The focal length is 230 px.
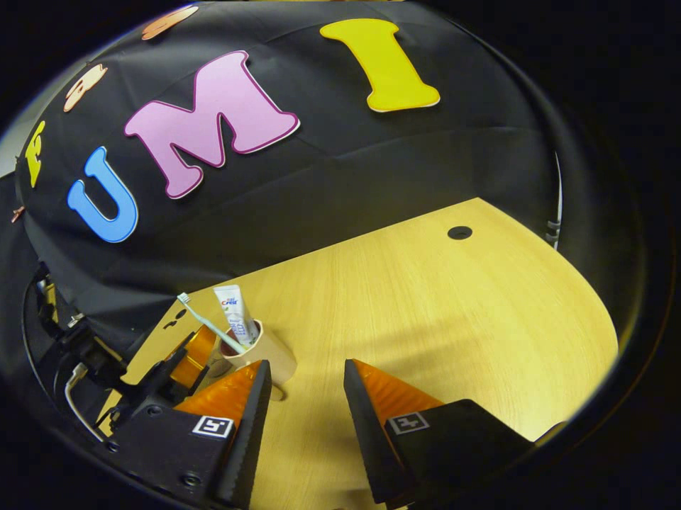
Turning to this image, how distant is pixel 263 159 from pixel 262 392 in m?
0.48

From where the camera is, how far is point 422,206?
54.6 centimetres

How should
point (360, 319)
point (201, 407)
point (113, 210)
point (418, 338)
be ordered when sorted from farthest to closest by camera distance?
1. point (113, 210)
2. point (360, 319)
3. point (418, 338)
4. point (201, 407)

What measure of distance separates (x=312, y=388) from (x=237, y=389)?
0.671ft

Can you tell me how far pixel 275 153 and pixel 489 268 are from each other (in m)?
0.48

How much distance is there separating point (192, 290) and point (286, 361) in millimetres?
634

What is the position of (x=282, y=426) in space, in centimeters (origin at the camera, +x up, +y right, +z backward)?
(-25.2, -6.2, -20.6)

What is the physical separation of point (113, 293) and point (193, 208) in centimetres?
67.8

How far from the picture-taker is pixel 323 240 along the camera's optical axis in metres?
0.60

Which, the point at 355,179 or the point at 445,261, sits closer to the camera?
the point at 445,261

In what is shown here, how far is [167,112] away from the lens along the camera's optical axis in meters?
0.30

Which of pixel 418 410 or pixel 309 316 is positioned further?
pixel 309 316

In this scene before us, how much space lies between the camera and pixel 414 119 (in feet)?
1.29

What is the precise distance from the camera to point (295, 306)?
17.60 inches

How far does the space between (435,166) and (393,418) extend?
54.6 cm

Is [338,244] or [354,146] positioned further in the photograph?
[338,244]

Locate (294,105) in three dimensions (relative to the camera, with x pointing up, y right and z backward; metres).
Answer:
(0.344, -0.075, -0.359)

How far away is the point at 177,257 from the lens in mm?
580

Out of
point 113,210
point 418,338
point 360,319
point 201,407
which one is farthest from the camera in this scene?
point 113,210

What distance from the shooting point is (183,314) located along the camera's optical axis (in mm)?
629

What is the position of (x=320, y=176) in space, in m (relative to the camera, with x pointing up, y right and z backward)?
(0.197, -0.038, -0.472)

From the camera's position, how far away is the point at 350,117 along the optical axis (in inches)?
15.32

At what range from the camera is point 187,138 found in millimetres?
356
